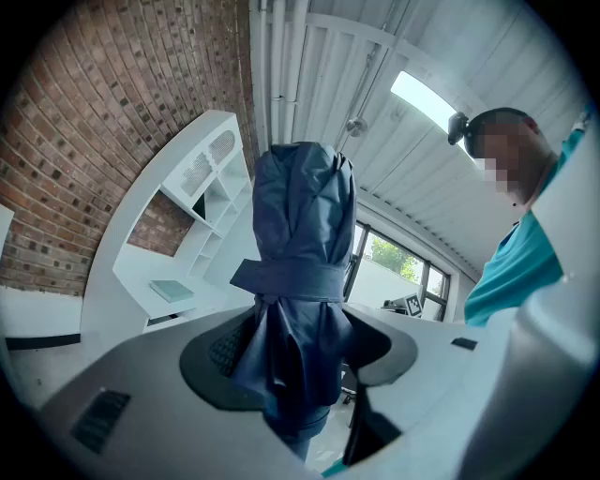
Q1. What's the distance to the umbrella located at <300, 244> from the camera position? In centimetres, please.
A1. 10.0

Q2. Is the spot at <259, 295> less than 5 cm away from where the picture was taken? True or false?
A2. false

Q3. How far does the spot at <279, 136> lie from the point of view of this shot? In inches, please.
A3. 57.7

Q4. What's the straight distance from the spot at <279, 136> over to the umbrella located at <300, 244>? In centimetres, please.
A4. 184.6

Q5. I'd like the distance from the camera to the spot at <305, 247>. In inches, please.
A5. 3.9

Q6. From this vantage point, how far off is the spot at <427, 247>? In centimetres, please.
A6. 222.0

